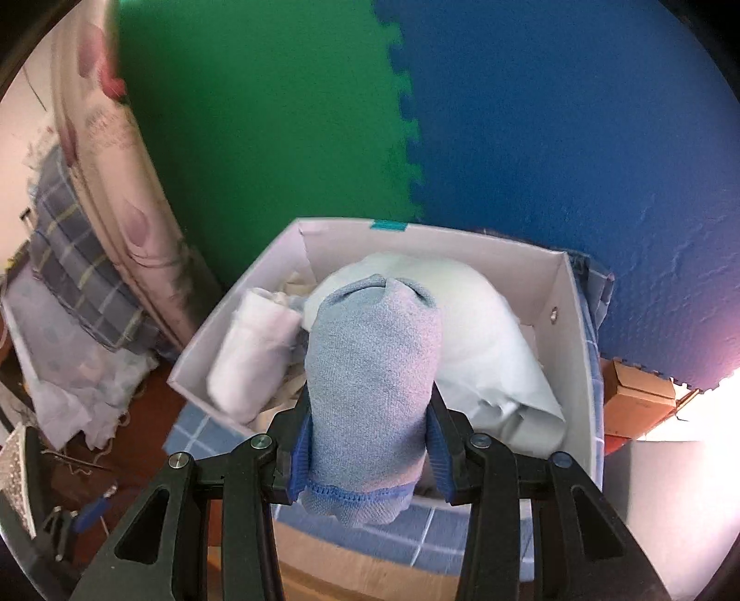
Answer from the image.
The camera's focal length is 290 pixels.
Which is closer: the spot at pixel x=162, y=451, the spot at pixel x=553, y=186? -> spot at pixel x=553, y=186
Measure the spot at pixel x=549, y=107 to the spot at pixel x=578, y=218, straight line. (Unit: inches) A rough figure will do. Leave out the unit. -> 7
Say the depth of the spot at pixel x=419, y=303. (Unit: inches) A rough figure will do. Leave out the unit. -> 4
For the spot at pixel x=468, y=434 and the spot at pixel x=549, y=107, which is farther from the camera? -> spot at pixel x=549, y=107
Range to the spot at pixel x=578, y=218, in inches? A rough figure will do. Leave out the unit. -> 12
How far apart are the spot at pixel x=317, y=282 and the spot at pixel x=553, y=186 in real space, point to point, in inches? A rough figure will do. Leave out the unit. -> 14
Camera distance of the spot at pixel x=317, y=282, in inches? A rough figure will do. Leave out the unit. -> 14
